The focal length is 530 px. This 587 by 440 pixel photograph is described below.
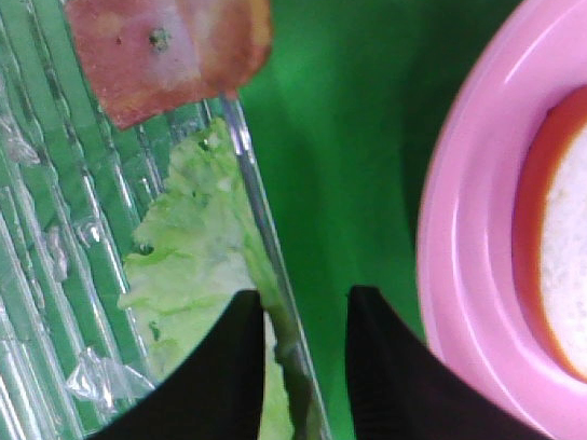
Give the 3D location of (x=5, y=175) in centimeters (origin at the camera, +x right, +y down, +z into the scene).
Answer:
(-9.5, -1.5, 17.9)

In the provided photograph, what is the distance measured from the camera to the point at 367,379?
0.116 meters

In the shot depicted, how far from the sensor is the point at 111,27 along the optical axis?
0.162 m

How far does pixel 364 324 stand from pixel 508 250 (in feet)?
0.270

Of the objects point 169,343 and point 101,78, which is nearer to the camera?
point 101,78

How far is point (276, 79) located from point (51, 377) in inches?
5.17

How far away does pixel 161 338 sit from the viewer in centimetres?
18.8

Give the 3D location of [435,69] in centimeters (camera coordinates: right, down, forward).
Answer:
(4.5, -4.8, 16.6)

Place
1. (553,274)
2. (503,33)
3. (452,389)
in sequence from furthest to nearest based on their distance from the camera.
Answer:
(553,274)
(503,33)
(452,389)

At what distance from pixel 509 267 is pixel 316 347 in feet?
0.231

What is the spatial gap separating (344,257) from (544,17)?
3.68 inches

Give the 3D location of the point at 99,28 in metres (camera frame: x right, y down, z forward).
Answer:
(-0.059, -0.059, 0.162)

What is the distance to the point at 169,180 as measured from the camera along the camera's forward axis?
6.96 inches

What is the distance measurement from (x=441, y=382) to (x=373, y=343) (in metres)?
0.027

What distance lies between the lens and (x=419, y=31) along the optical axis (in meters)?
0.163

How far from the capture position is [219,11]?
0.290 ft

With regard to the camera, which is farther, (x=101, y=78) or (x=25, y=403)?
(x=25, y=403)

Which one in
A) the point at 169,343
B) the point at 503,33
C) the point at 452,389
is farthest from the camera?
the point at 169,343

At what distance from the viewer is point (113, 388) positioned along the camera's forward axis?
7.65 inches

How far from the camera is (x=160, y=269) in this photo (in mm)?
182

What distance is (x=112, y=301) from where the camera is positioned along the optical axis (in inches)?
7.38

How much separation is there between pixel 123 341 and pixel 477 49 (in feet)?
0.503

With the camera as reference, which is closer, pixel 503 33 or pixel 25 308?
pixel 503 33
